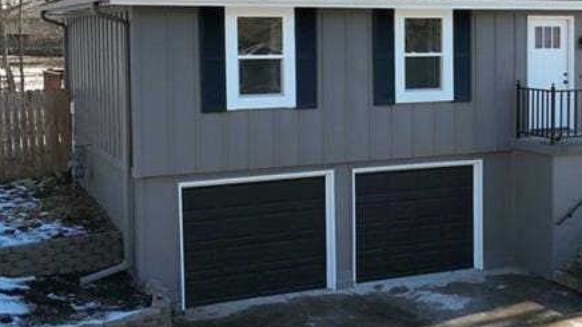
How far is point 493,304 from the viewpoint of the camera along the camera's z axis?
10.5 m

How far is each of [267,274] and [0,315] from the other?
11.0ft

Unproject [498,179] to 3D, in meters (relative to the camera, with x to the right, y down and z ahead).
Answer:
(3.10, 0.26, 12.28)

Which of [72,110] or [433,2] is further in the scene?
[72,110]

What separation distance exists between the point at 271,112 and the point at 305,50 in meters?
0.92

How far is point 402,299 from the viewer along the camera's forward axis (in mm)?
11015

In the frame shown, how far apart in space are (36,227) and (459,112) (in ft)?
19.3

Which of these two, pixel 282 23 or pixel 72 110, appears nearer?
pixel 282 23

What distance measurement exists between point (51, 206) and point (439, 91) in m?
5.94

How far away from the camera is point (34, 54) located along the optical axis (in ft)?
154

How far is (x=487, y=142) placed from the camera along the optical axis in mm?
11973

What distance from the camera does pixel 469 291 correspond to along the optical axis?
36.7 ft

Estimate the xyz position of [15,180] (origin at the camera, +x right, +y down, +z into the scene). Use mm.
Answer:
(-4452, 249, 14891)

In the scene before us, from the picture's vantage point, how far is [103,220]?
12.3 m

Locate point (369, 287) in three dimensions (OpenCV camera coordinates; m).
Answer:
(1.09, 1.71, 11.66)

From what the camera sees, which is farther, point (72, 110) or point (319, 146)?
point (72, 110)

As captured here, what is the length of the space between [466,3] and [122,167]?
504 centimetres

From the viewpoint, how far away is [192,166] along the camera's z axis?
35.4 ft

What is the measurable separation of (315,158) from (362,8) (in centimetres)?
209

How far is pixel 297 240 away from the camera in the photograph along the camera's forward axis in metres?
11.5

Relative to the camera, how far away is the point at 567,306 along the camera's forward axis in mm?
10272
